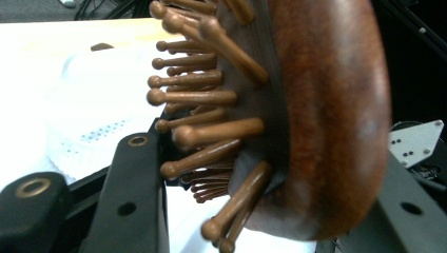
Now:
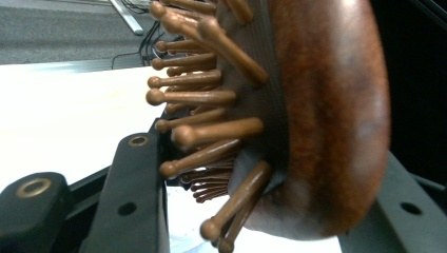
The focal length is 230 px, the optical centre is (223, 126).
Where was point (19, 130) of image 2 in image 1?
out of view
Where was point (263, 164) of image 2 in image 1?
on the gripper
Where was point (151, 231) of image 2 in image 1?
on the gripper
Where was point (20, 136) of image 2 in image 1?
out of view
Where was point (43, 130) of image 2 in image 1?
out of view
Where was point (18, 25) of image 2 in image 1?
out of view
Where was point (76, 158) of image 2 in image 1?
out of view
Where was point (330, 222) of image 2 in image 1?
on the gripper
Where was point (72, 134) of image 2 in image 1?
out of view
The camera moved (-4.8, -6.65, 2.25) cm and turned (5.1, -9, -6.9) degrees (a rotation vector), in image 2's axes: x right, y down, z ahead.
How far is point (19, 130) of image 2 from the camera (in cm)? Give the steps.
Match in image 1: out of view, so can't triangulate
Depth by eye ~ 26.3 cm
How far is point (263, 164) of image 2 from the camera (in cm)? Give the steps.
Match in image 1: it moves with the camera, so can't triangulate
Depth by eye ~ 6.8 cm
